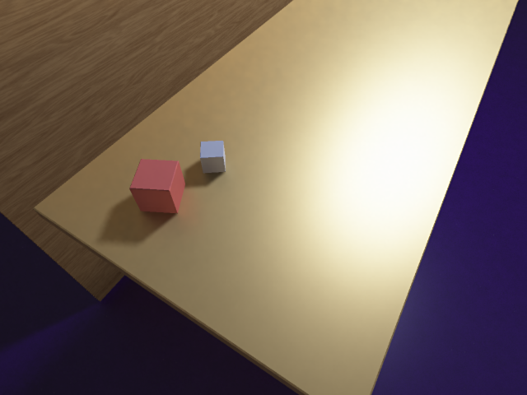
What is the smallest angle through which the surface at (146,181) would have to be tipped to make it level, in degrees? 0
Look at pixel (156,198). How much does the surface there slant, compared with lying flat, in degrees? 90
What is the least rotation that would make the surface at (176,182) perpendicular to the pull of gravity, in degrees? 89
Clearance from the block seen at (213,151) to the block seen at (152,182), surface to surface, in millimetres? 36
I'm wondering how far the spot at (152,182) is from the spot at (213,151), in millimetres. 116
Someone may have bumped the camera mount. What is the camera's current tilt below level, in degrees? 54
